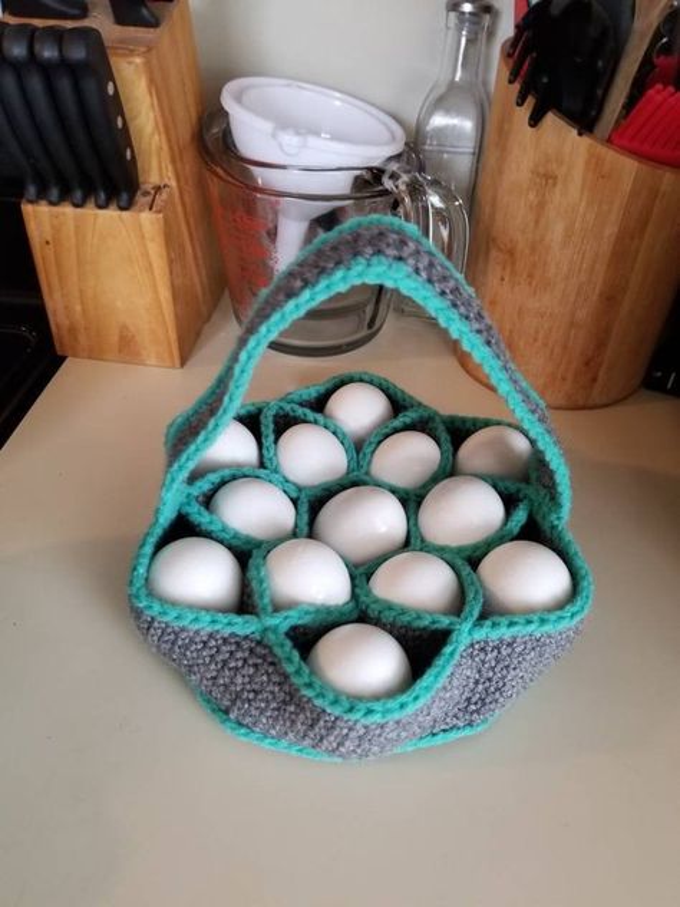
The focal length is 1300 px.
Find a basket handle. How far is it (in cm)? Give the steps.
Pixel: (342, 273)
Endpoints: (238, 339), (497, 336)
Size in pixels = √((497 - 238)² + (339 - 336)²) = 259 px
Real size ≈ 11.7 cm
Distance = focal length × real size / size in pixels = 1300 × 11.7 / 259 = 58.7 cm
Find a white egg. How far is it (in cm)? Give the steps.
Pixel: (362, 662)
Endpoints: (312, 649), (411, 675)
Size in pixels = √((411 - 312)² + (675 - 649)²) = 102 px
Real size ≈ 4.7 cm
Distance = focal length × real size / size in pixels = 1300 × 4.7 / 102 = 59.9 cm
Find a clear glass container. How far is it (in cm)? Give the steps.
Pixel: (309, 218)
Endpoints: (211, 207), (464, 259)
Size in pixels = √((464 - 211)² + (259 - 207)²) = 258 px
Real size ≈ 17.2 cm
Distance = focal length × real size / size in pixels = 1300 × 17.2 / 258 = 86.7 cm
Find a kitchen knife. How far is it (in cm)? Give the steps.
Pixel: (102, 109)
Endpoints: (78, 27), (131, 204)
Size in pixels = √((131 - 78)² + (204 - 27)²) = 185 px
Real size ≈ 10.9 cm
Distance = focal length × real size / size in pixels = 1300 × 10.9 / 185 = 76.6 cm
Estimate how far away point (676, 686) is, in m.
0.689
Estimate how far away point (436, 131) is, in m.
0.895
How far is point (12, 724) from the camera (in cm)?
65.5
